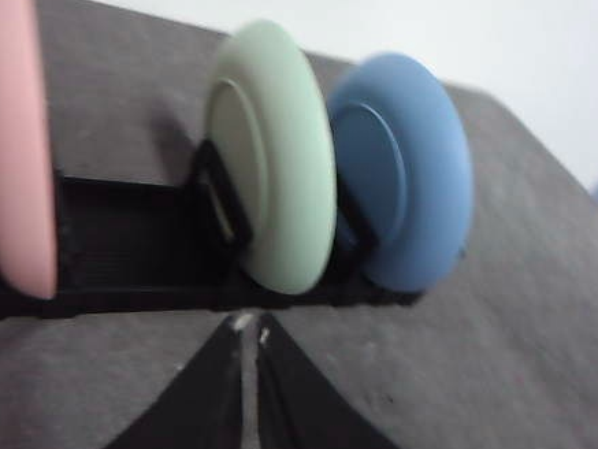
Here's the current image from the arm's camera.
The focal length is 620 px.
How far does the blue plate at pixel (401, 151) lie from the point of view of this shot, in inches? about 17.5 inches
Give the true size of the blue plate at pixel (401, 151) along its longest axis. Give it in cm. about 17.9 centimeters
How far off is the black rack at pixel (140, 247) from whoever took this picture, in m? about 0.470 meters
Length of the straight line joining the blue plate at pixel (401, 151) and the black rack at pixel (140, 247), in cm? about 20.6 centimeters
